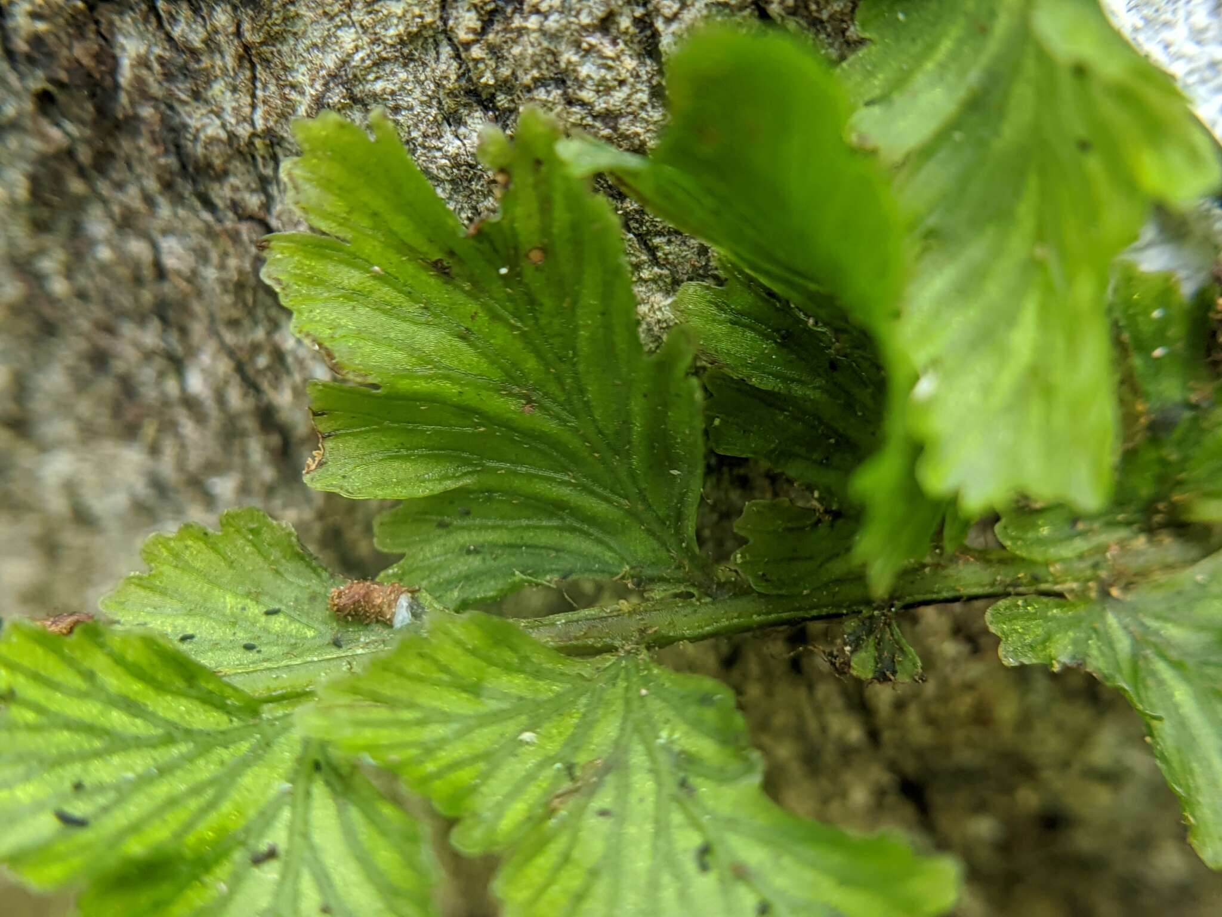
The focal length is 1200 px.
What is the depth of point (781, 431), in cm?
4.2
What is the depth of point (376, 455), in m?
0.043
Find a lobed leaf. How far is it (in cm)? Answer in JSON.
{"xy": [488, 369], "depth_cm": 4.1}
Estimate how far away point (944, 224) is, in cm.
3.2
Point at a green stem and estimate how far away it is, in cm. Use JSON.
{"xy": [851, 597], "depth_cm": 4.3}
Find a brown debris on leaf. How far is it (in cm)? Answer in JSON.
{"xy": [367, 600], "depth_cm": 4.4}
